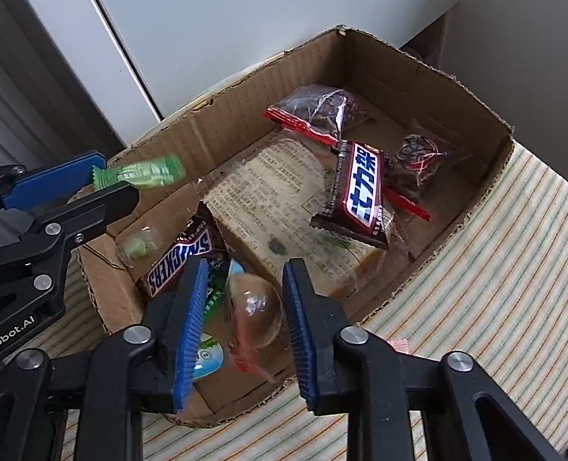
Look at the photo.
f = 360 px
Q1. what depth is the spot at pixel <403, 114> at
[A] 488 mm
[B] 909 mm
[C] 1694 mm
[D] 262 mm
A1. D

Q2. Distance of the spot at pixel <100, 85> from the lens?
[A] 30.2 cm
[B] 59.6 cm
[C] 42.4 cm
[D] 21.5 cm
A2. D

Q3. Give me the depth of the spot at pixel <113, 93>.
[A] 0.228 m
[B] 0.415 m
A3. A

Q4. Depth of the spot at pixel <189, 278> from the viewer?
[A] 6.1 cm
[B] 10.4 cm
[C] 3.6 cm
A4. B

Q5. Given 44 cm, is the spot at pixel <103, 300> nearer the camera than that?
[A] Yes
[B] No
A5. A

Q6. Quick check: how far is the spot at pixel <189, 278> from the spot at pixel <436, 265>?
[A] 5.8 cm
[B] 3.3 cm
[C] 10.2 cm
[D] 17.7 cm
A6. D

